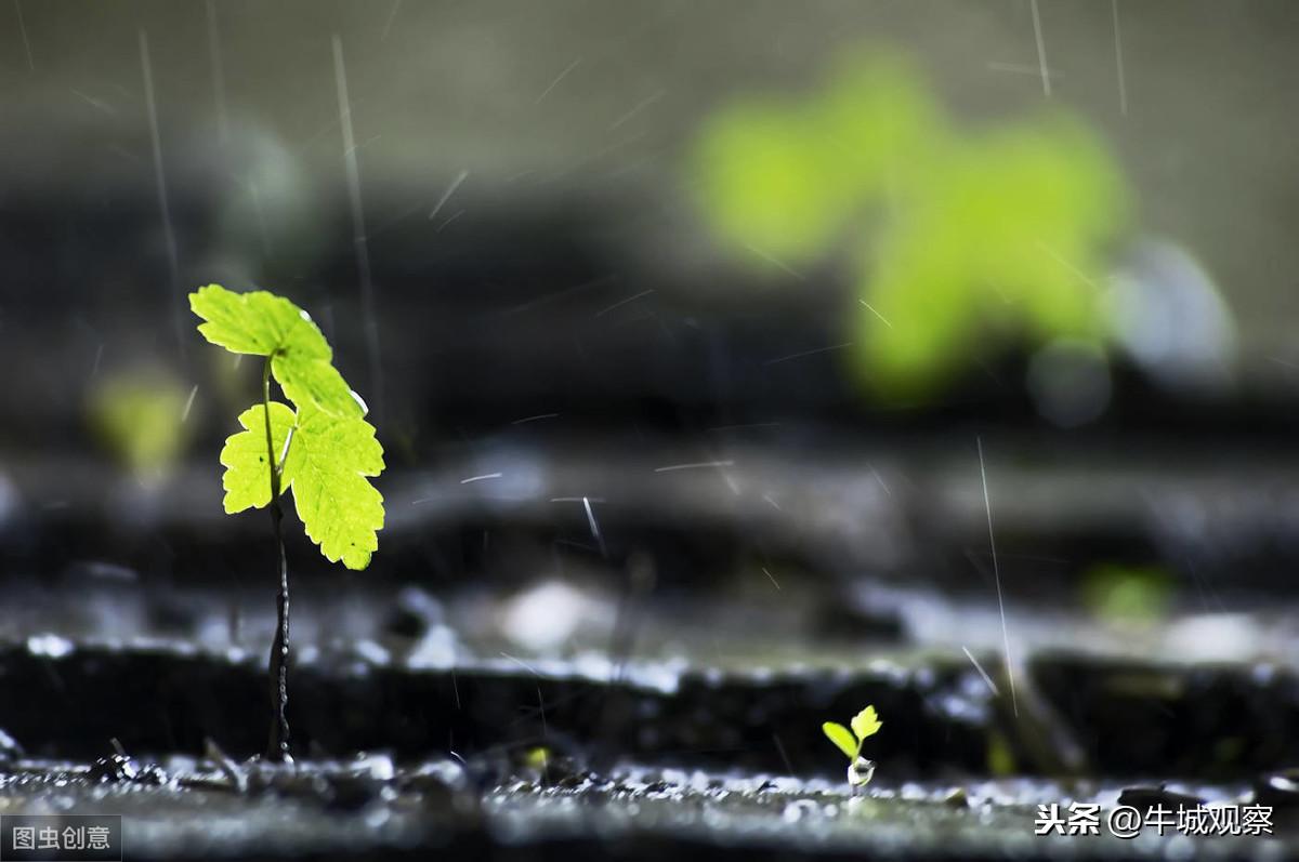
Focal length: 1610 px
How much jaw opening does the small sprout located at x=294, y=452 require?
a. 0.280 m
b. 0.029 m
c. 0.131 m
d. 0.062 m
b

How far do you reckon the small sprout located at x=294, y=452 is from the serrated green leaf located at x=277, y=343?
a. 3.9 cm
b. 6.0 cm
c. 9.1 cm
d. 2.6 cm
d

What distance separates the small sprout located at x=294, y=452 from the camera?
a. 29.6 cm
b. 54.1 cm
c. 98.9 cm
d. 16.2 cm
a

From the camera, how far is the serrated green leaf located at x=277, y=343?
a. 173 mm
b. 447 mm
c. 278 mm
c

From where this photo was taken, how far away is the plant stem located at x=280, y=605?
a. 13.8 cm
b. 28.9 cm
b

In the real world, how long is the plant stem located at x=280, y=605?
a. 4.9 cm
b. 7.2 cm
b

